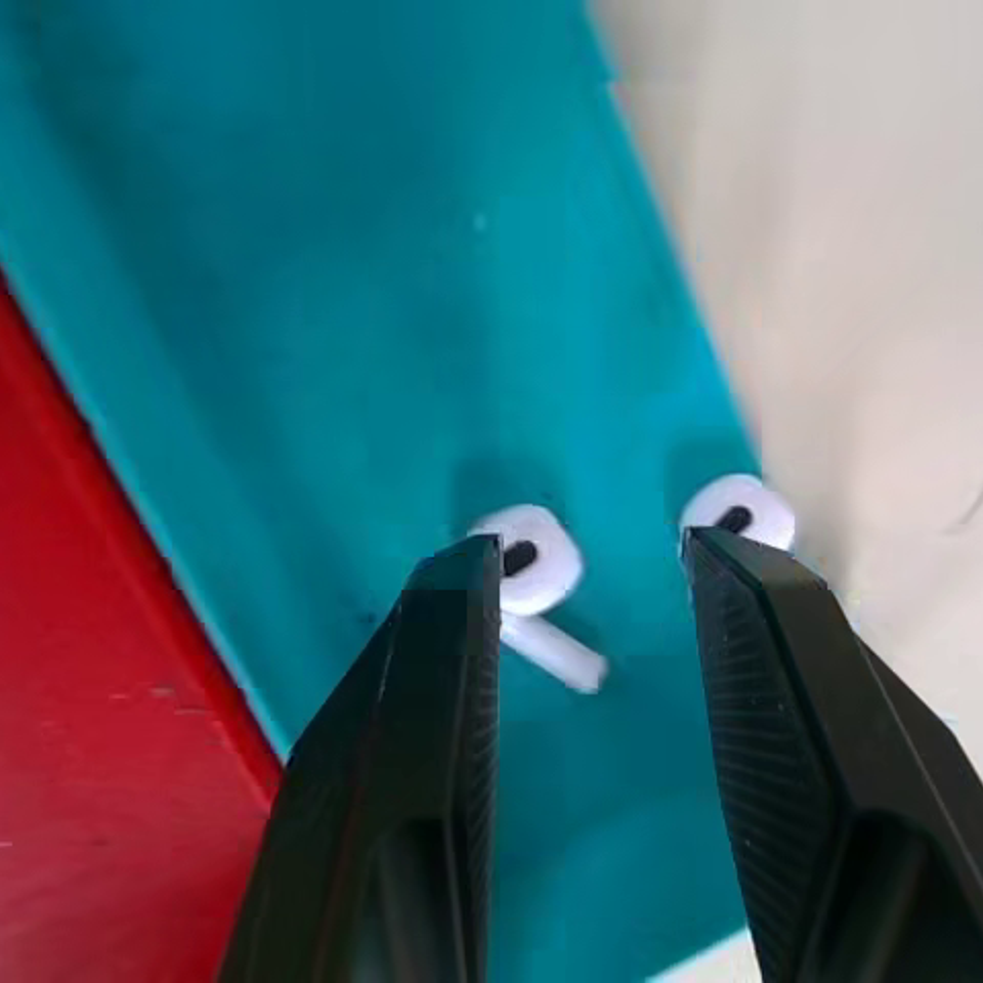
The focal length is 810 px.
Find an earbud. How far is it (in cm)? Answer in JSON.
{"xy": [539, 553], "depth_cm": 14.0}
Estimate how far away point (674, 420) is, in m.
0.143
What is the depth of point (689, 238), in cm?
13.7
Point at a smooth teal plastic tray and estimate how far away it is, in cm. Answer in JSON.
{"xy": [449, 281], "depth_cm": 13.2}
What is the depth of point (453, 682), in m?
0.068
